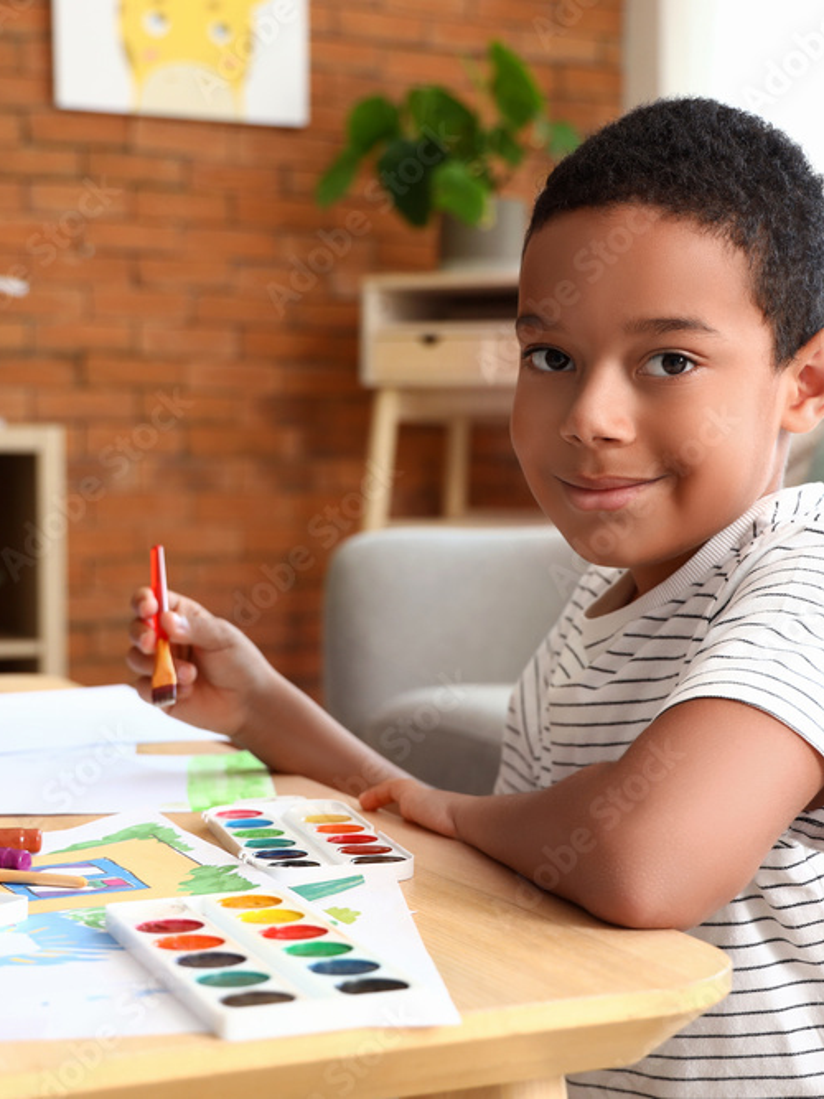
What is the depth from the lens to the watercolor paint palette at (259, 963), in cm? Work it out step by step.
Edges: (106, 911), (411, 999)
True span across the view ≈ 10.9 cm
Span in the image = sqrt((411 - 106)^2 + (999 - 911)^2) = 317 px
Focal length ≈ 1470 px
Depth = focal length * true span / span in the image = 1470 * 10.9 / 317 = 50.5 cm
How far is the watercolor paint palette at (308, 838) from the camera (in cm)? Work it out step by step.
Edges: (202, 813), (412, 873)
True span across the view ≈ 10.5 cm
Span in the image = sqrt((412 - 202)^2 + (873 - 813)^2) = 218 px
Depth = focal length * true span / span in the image = 1470 * 10.5 / 218 = 70.8 cm
